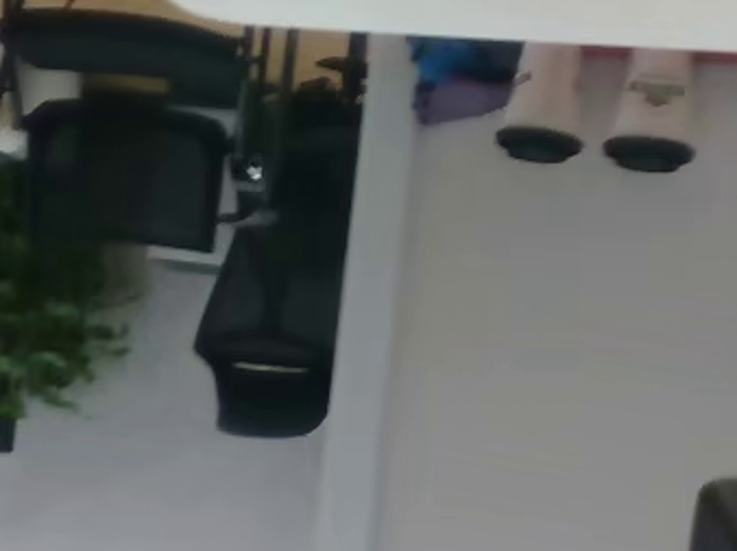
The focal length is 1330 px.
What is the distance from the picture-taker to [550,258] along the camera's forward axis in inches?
56.93

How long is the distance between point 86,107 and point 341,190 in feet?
2.141

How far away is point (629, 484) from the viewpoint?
1.420 m

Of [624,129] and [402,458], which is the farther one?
[402,458]

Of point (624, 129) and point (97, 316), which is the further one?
point (97, 316)

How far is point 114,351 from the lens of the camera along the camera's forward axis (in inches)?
225.58

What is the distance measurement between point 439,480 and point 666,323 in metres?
0.301

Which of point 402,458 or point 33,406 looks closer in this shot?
point 402,458

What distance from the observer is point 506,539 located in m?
1.459

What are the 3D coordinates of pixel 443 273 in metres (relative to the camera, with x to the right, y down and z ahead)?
(0.083, -0.002, 1.483)

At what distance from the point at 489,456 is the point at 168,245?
1.628 m

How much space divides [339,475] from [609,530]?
30.5 centimetres

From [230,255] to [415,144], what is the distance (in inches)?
76.99

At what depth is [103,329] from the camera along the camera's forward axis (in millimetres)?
5753

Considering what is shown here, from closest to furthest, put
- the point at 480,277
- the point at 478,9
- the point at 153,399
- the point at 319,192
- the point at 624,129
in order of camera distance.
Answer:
the point at 478,9
the point at 624,129
the point at 480,277
the point at 319,192
the point at 153,399

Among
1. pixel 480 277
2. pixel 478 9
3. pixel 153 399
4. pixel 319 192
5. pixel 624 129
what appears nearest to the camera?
pixel 478 9

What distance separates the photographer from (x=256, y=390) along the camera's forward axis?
357.9cm

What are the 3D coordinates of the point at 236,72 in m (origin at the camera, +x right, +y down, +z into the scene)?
(-0.282, -0.435, 2.846)

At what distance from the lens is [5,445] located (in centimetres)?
594.2

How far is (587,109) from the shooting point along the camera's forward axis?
1398 millimetres

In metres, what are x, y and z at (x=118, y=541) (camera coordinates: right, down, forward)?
(-1.093, 1.168, 5.817)

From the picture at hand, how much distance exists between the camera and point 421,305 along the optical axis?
4.892 ft

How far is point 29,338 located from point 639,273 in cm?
454.6
